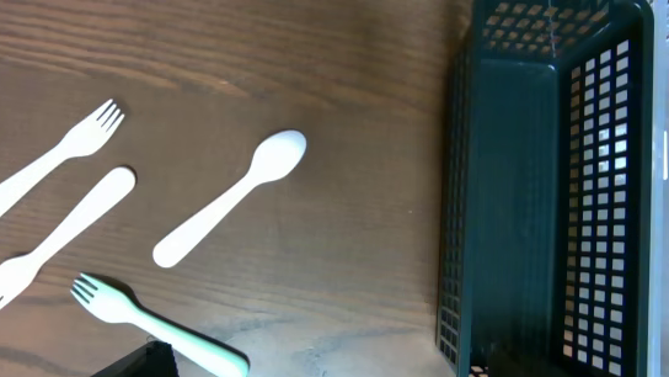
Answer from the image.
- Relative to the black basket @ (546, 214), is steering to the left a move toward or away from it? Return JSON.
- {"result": "away from"}
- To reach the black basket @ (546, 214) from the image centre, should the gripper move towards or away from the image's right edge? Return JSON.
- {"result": "towards"}
